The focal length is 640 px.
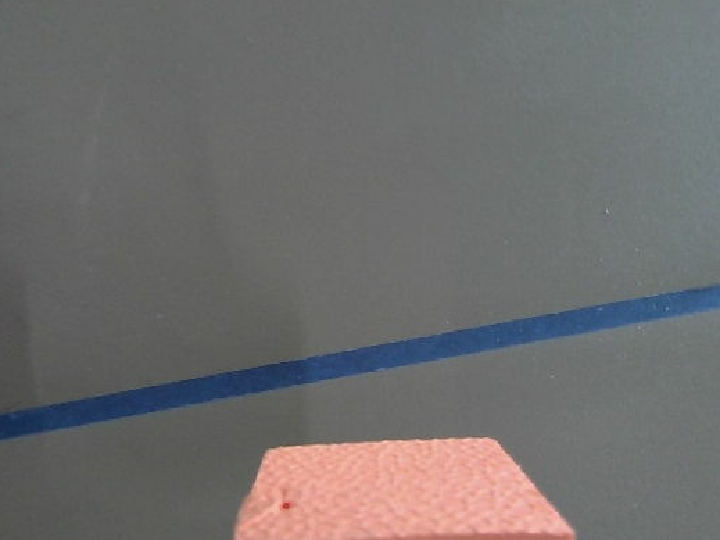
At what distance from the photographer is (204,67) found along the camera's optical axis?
25.2 cm

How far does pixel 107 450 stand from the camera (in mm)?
243

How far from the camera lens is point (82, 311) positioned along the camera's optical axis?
0.24m

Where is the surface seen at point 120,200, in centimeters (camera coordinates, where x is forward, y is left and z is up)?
(24.8, 9.3, 2.7)

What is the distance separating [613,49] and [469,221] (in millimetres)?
93

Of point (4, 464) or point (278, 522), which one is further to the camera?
point (4, 464)

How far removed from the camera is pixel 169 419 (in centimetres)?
24.5

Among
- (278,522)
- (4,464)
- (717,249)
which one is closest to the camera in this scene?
(278,522)

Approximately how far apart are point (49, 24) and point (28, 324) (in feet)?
0.39

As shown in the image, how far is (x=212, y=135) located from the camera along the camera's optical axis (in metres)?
0.25

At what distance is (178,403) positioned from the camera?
0.24m

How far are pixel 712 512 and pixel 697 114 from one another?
15.9 centimetres

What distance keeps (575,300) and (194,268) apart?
150mm

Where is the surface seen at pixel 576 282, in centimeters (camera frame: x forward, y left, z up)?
(25.8, -8.6, -0.5)

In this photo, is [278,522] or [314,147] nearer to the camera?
[278,522]

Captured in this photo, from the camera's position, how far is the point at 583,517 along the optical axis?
0.828ft

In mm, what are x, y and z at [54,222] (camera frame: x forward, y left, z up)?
(247, 118, 18)

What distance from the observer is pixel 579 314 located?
10.12 inches

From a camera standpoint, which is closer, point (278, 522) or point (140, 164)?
point (278, 522)

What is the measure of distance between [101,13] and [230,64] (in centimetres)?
5.5

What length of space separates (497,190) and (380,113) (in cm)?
5.6

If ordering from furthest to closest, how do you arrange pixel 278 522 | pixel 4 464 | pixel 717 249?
pixel 717 249 > pixel 4 464 > pixel 278 522

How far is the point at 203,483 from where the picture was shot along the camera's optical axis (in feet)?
0.80
